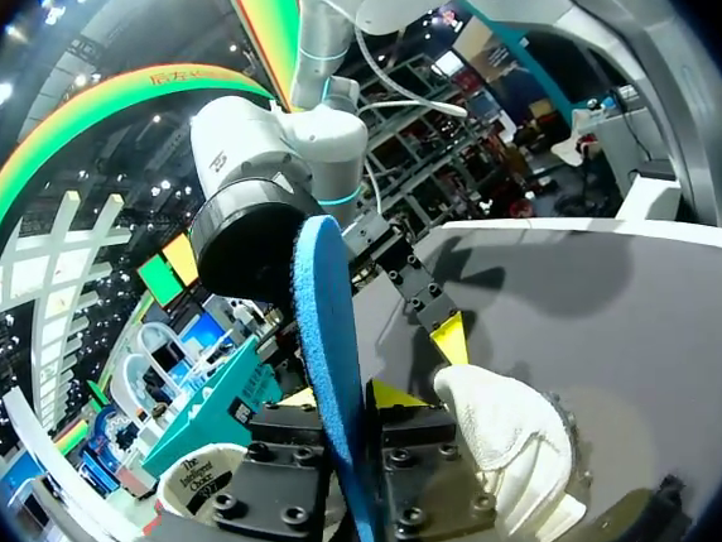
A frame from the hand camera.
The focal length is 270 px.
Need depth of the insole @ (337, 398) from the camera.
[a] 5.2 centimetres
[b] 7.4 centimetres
[b]
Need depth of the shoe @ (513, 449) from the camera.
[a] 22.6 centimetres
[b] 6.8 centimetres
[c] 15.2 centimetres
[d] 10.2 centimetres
[b]
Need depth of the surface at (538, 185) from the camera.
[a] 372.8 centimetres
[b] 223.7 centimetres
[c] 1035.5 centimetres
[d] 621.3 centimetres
[b]
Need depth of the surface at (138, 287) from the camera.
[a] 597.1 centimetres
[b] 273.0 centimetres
[a]
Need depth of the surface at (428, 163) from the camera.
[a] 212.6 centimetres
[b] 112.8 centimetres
[a]
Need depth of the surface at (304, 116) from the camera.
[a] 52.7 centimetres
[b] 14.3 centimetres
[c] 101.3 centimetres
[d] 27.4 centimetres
[d]
